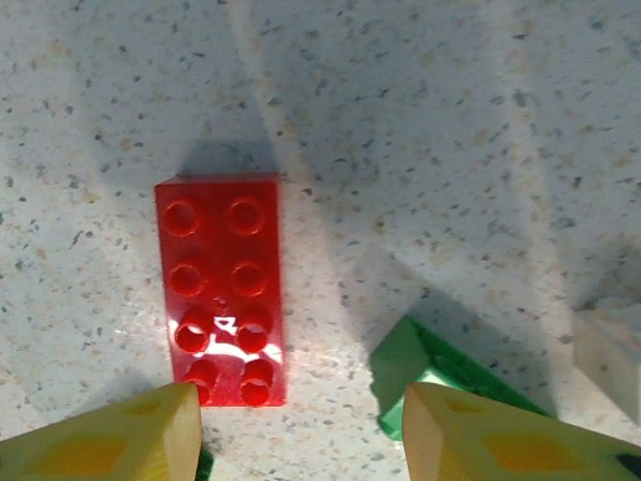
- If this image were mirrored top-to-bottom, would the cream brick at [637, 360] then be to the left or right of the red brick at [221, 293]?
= right
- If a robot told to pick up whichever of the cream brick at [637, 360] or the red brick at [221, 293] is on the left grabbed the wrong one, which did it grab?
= the cream brick
